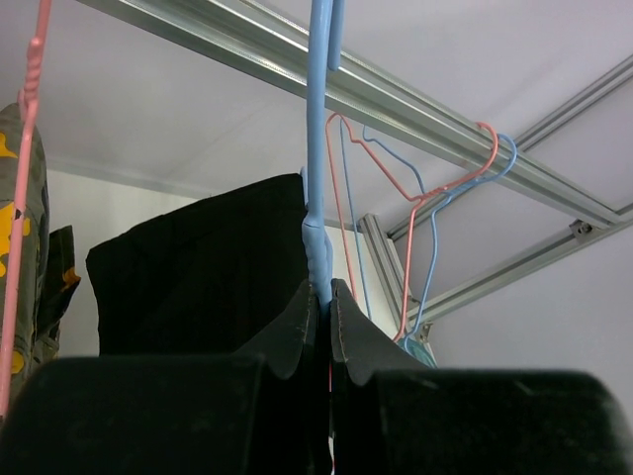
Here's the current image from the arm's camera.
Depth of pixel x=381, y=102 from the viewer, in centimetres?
Close to 26.5 centimetres.
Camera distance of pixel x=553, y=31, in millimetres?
Roughly 624 millimetres from the viewpoint.
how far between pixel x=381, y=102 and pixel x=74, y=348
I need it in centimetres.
Approximately 49.8 centimetres.
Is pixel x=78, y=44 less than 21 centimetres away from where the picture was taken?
no
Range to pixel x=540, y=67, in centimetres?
The depth is 69.1 centimetres.
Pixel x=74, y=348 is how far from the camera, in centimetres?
That's 50.3 centimetres.
